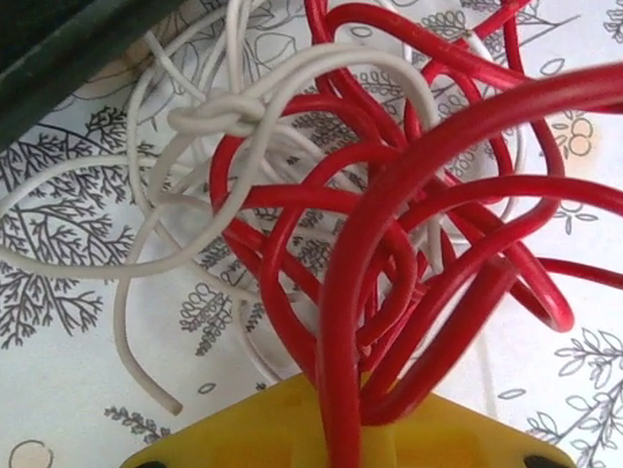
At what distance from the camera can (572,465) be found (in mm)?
62

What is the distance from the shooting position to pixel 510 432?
0.070 metres

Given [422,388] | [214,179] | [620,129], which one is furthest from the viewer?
[620,129]

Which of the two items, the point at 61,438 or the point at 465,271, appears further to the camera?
the point at 61,438

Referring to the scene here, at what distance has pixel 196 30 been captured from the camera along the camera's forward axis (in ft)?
0.357

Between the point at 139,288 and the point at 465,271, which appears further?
the point at 139,288

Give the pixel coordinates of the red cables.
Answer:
[533, 100]

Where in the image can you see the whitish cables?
[219, 117]

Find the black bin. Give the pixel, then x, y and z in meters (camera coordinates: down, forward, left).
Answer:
(19, 6), at (-0.031, 0.072, 0.040)

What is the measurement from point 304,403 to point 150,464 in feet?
0.079

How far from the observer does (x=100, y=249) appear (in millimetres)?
104

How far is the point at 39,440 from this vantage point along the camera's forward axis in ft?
0.329

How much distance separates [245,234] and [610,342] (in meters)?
0.082

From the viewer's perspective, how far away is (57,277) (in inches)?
4.02

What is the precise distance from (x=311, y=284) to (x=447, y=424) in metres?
0.032

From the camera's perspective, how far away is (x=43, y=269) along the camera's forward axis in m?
0.101

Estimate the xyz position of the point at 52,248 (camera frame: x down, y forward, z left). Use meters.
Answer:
(0.003, 0.103, 0.050)

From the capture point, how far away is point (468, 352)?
109 mm

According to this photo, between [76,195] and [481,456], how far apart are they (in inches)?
3.35

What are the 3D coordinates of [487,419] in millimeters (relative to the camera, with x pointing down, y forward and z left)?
(26, 73, -24)
